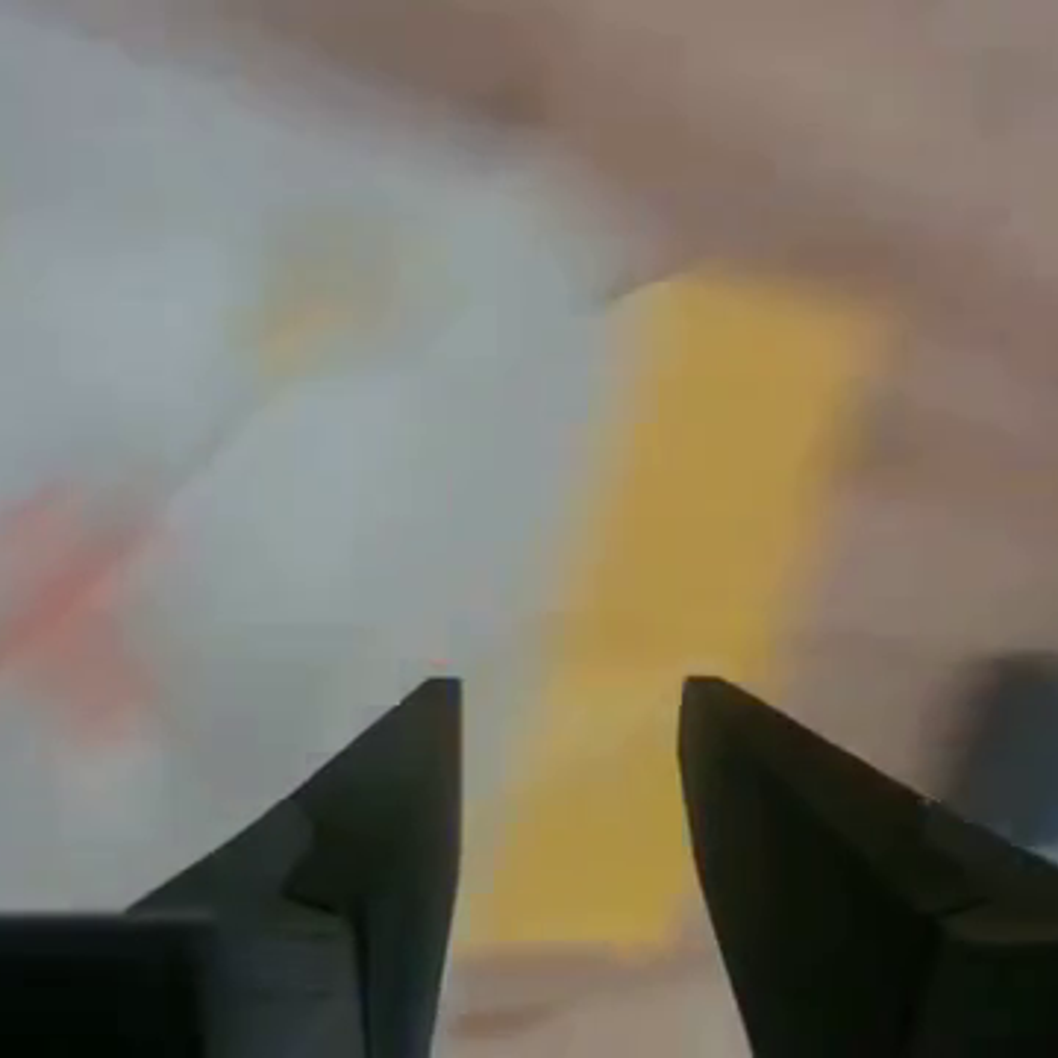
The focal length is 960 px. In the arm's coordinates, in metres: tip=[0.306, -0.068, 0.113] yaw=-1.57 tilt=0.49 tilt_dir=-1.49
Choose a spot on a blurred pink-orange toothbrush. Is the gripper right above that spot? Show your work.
Blurred pink-orange toothbrush: at (36, 601)
Where the gripper would land: (295, 479)
Gap right in the picture ≈ -0.055 m
Gap up in the picture ≈ -0.020 m
Picture right, in the arm's axes = (cos(yaw), sin(yaw)) = (cos(-1.57), sin(-1.57)) = (0.001, -1.000)
Picture up, in the arm's axes = (-sin(yaw), cos(yaw)) = (1.000, 0.001)
Move = gap right * picture right + gap up * picture up = -0.055 * (0.001, -1.000) + (-0.020) * (1.000, 0.001) = (-0.020, 0.055) m
Goal = tip + move = (0.306, -0.068) + (-0.020, 0.055) = (0.286, -0.013) m
Length of the move = sqrt((-0.020)^2 + 0.055^2) = 0.059 m
Lined up (within 0.02 m)? 0.059 >= 0.02, so no
